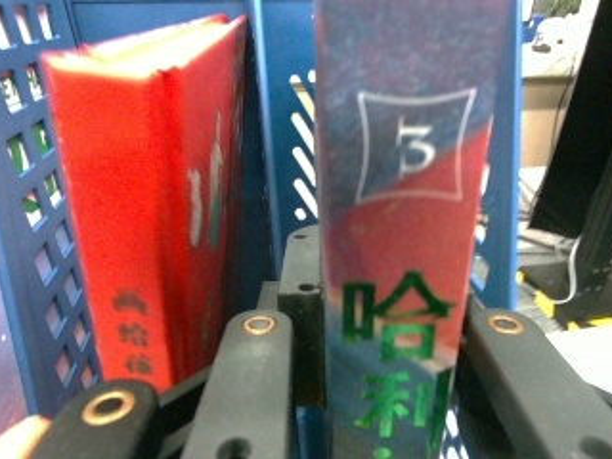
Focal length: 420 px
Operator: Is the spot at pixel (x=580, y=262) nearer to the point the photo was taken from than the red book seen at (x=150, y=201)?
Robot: nope
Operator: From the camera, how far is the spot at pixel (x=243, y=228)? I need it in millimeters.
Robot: 251 millimeters, roughly.
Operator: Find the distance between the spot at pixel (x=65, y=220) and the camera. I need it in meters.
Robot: Roughly 0.168 meters from the viewpoint.
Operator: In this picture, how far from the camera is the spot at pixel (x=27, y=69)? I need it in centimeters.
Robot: The camera is 14.9 centimeters from the spot at pixel (x=27, y=69).
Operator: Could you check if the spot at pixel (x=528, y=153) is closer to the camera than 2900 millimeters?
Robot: yep
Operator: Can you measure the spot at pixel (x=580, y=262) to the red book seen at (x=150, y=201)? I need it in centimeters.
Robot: roughly 160.3 centimeters
